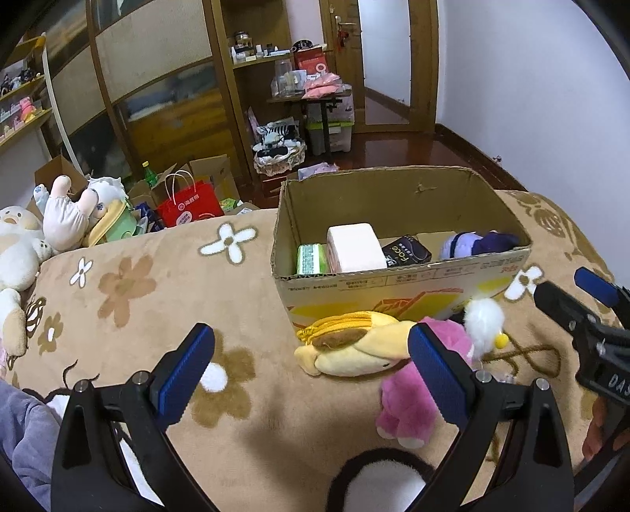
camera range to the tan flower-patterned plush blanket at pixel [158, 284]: 33 cm.
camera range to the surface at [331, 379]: 22 cm.
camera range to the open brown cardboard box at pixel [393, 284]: 18 cm.
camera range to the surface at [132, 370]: 23 cm.
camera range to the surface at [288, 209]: 26 cm.
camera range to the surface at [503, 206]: 20 cm.
